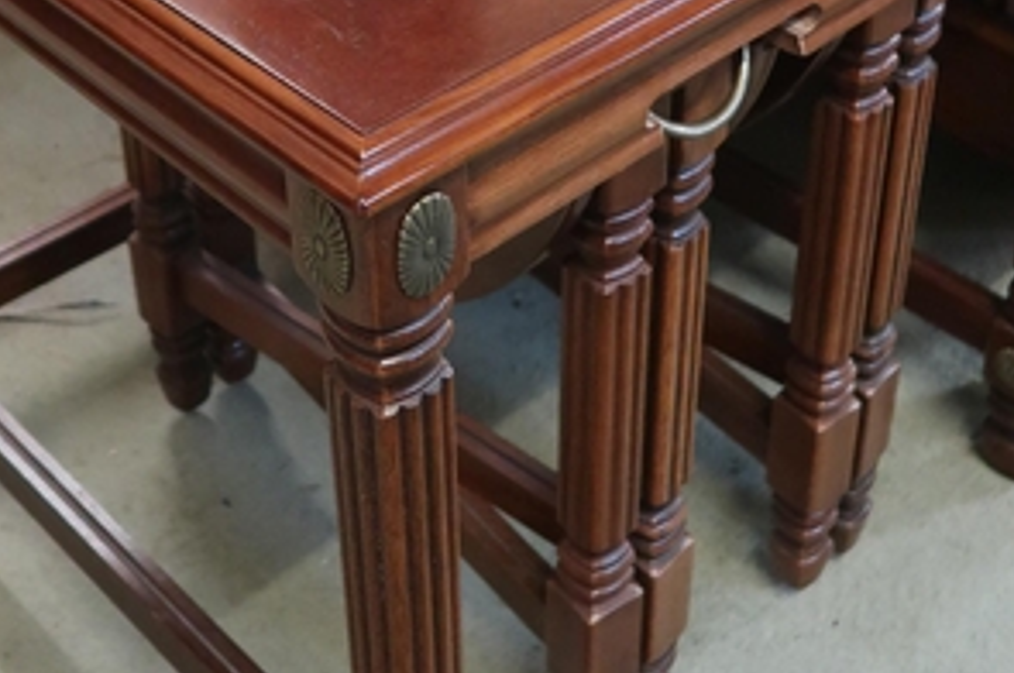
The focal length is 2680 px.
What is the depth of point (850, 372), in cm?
153.5
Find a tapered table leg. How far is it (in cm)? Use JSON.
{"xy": [407, 657], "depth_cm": 125.4}
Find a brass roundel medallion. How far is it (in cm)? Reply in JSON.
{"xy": [427, 245], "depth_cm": 110.6}
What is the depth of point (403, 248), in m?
1.10
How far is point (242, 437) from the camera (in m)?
1.77
